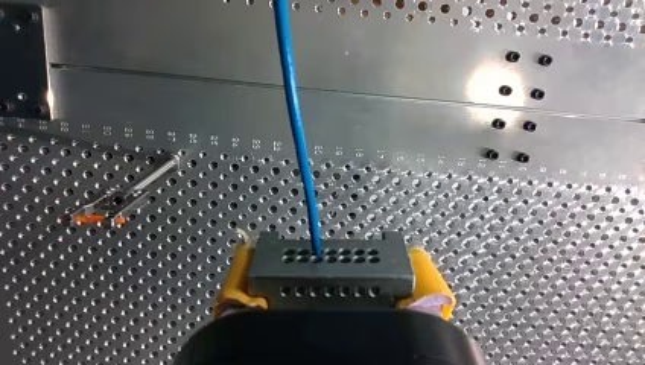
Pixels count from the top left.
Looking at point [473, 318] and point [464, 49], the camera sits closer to point [464, 49].
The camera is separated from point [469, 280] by 19.1 inches.
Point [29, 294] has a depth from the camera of 19.1 inches.
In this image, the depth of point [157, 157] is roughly 17.4 inches.
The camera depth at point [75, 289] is 19.0 inches.
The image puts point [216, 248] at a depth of 18.6 inches.
